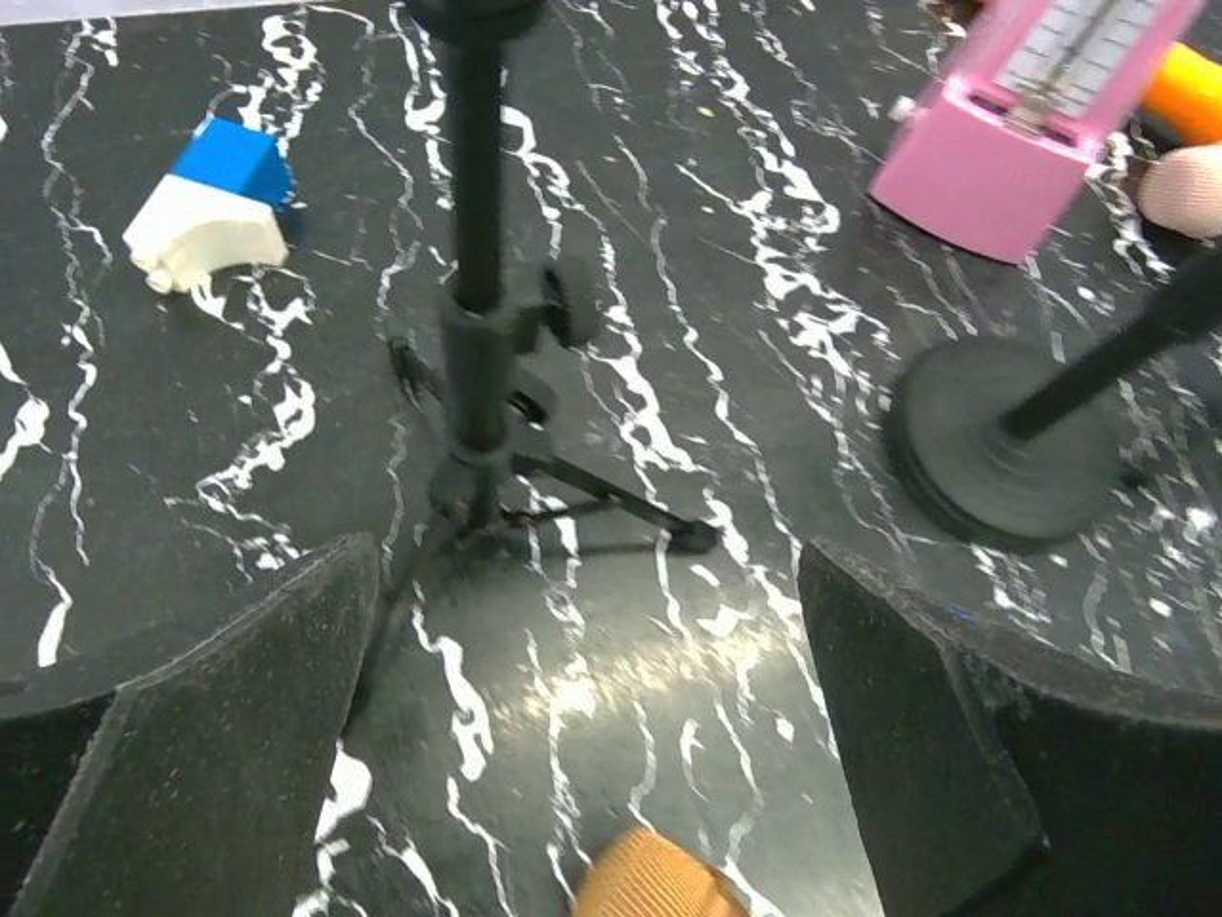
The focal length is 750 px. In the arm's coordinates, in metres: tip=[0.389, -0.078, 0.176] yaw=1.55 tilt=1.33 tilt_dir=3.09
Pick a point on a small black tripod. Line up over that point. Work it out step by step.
Small black tripod: at (499, 405)
Going straight down, the gripper lands at: (542, 689)
Gap right in the image ≈ -0.020 m
Gap up in the image ≈ 0.053 m
Image right, in the arm's axes = (cos(yaw), sin(yaw)) = (cos(1.55), sin(1.55)) = (0.021, 1.000)
Image up, in the arm's axes = (-sin(yaw), cos(yaw)) = (-1.000, 0.021)
Move = gap right × image right + gap up × image up = -0.020 × (0.021, 1.000) + 0.053 × (-1.000, 0.021) = (-0.053, -0.019) m
New position = tip + move = (0.389, -0.078) + (-0.053, -0.019) = (0.336, -0.097) m
Distance to move = √((-0.053)² + (-0.019)²) = 0.056 m
Lined up already (within 0.02 m)? 0.056 ≥ 0.02, so no
